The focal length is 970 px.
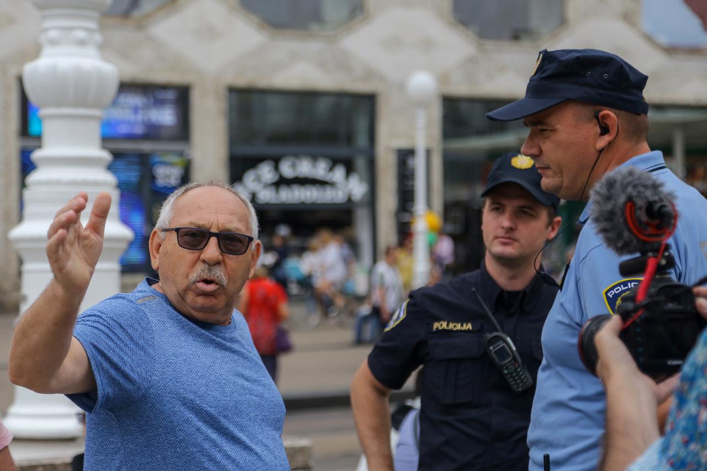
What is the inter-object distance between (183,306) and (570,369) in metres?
1.16

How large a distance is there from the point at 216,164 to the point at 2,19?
571 centimetres

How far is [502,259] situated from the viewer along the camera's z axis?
11.7ft

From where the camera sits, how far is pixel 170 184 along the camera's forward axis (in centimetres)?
2300

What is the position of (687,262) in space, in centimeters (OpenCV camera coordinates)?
(76, 6, 222)

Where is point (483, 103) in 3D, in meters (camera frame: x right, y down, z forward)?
(3.44, -3.51, 25.89)

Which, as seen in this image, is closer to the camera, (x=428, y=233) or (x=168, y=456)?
(x=168, y=456)

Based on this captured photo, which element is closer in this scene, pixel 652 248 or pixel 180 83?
pixel 652 248

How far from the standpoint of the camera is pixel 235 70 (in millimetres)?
23594

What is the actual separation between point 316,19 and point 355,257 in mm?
6050

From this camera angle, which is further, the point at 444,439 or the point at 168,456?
the point at 444,439

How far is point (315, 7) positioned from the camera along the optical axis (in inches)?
962

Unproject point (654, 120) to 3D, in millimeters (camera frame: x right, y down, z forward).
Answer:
(6854, -2618, 22203)

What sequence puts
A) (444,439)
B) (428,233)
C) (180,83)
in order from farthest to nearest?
1. (180,83)
2. (428,233)
3. (444,439)

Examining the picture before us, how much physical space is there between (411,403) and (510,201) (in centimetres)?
152

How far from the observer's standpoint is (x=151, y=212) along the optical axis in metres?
22.9

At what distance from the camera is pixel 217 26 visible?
23.5 meters

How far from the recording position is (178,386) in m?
2.63

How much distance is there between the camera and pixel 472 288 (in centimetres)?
353

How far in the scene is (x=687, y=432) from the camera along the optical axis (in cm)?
130

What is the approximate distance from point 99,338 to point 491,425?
1402 millimetres

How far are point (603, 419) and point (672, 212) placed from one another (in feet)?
2.83

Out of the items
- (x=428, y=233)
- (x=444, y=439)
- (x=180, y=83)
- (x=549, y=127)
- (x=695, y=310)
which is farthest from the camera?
(x=180, y=83)
